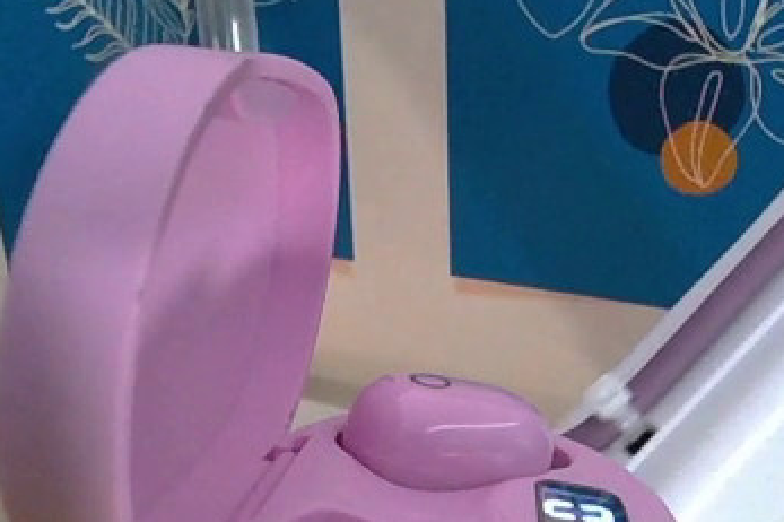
How wide must the gripper open to fit around the pink wireless earbud at (419,430) (cm)? Just the number. -> 1.0
what is distance of the lid to the camera
Give it in cm. Just the number. -> 7.4
How long is it, the pink wireless earbud at (419,430) (cm)? Just the number. -> 2.0
